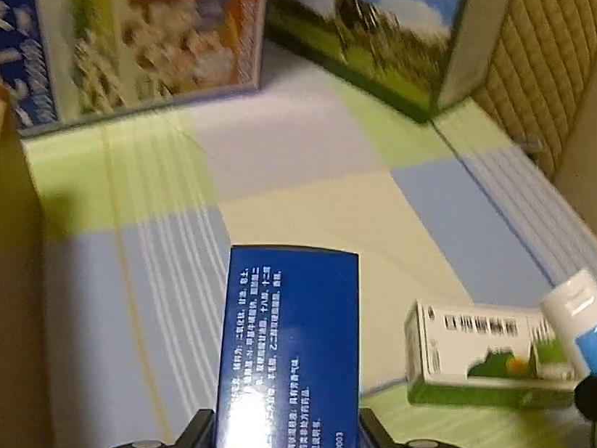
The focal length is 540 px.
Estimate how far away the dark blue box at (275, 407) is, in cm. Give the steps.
True span: about 3.6 cm
Edge pixels: (217, 405), (356, 410)
Span in pixels = sqrt((356 - 217)^2 + (410 - 405)^2) = 139 px
Depth = focal length * true span / span in pixels = 540 * 3.6 / 139 = 14.0 cm
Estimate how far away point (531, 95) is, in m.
0.762
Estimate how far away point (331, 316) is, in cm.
14.9
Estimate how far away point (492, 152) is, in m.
0.478
